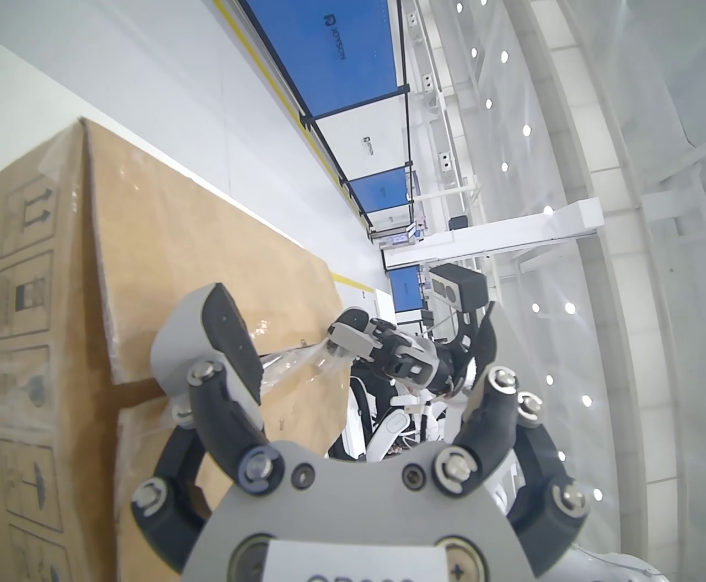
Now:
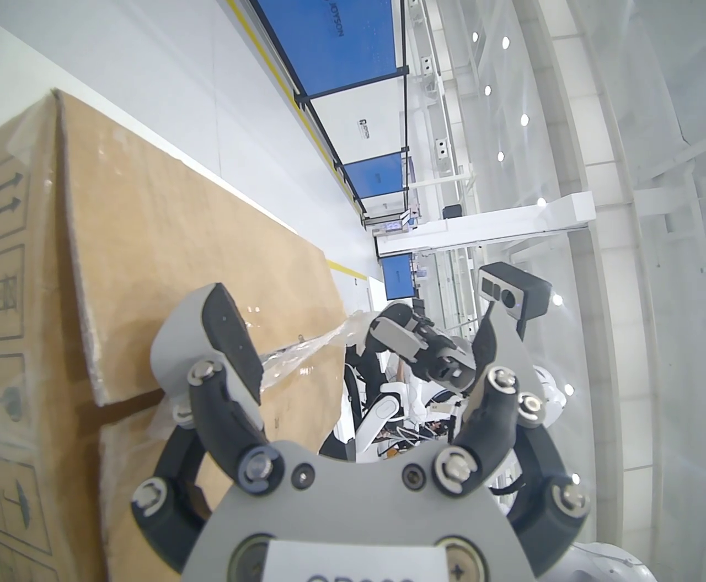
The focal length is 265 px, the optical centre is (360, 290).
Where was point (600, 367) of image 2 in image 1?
[618, 376]
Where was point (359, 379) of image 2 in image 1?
[368, 393]
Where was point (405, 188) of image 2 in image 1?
[410, 201]
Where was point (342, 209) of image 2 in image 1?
[348, 224]
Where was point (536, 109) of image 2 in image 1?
[538, 120]
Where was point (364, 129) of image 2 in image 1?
[368, 146]
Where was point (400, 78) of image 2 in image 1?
[401, 96]
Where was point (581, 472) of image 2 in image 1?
[603, 486]
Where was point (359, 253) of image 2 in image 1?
[366, 266]
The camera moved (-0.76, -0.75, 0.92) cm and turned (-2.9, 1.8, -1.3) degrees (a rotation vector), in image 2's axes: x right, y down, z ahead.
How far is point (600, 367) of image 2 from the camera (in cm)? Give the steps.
In image 1: (618, 376)
Lens distortion: too large to triangulate
Depth by eye ≈ 450.2 cm
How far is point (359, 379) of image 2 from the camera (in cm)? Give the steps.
In image 1: (368, 393)
Lens distortion: small
Corrected for the turn = (368, 393) rotated by (2.9, -1.8, 1.3) degrees = (357, 378)
Disparity in x = 357 - 359 = -2 px, too small to triangulate
Depth by eye ≈ 222.9 cm
